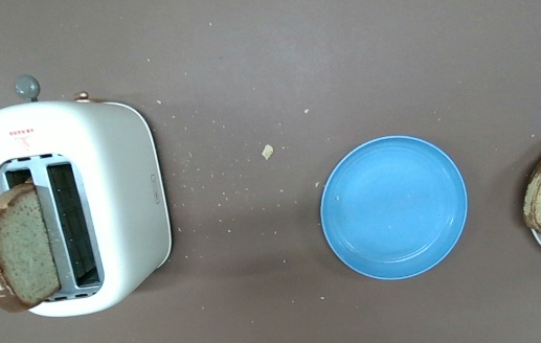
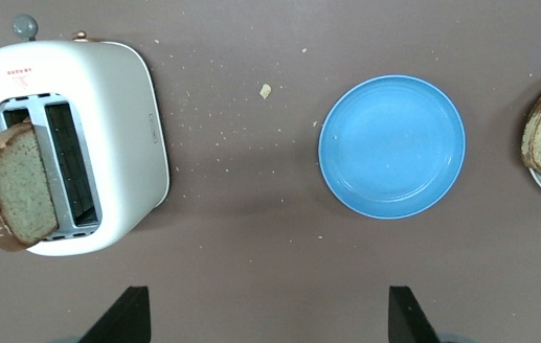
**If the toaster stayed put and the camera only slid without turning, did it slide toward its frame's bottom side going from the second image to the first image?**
no

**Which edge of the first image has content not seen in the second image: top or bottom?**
top

